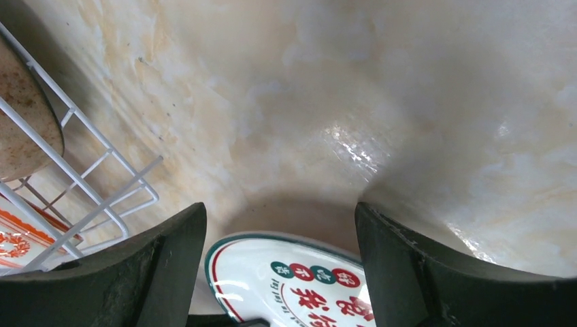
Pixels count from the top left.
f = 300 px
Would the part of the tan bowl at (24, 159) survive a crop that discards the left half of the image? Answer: no
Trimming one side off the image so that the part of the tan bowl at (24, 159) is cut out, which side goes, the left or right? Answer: left
